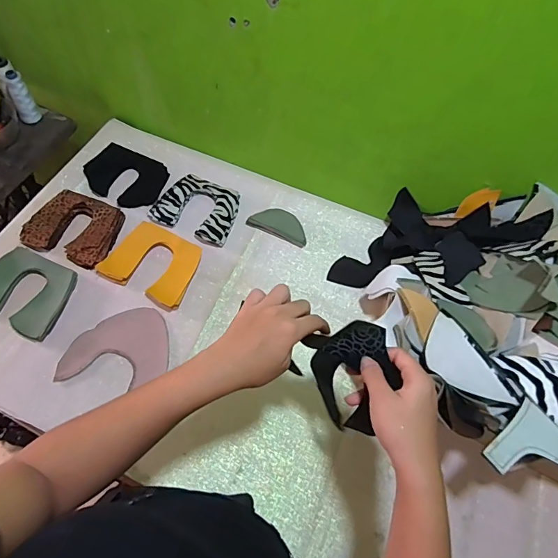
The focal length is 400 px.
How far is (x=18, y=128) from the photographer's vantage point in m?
0.804

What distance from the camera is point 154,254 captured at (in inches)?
27.63

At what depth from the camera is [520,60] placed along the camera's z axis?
0.519 metres

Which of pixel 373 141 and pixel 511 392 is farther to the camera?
pixel 373 141

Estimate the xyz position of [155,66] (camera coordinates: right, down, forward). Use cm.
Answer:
(-23.5, -40.3, 71.7)

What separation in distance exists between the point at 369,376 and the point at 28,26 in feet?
3.160

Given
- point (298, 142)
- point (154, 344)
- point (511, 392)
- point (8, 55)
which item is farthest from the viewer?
point (8, 55)

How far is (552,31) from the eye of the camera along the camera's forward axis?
48.4 cm

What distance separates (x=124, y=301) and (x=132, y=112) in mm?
457

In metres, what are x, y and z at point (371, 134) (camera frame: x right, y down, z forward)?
(0.151, -0.243, 0.682)

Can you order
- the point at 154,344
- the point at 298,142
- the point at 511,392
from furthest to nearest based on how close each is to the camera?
the point at 298,142
the point at 154,344
the point at 511,392

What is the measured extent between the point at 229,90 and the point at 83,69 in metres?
0.373

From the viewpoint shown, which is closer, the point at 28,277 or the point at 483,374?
the point at 483,374

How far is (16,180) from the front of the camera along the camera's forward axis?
30.89 inches

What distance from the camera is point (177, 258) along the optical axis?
69.9 centimetres

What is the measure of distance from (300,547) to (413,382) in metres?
0.308

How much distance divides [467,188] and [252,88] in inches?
15.64

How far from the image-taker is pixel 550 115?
55.4cm

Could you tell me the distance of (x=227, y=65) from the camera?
66.2 cm

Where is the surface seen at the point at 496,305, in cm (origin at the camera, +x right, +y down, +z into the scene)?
(29.1, 3.4, 58.4)

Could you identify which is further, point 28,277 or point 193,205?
point 193,205

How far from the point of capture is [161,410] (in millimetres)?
356

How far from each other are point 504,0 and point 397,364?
1.421 ft
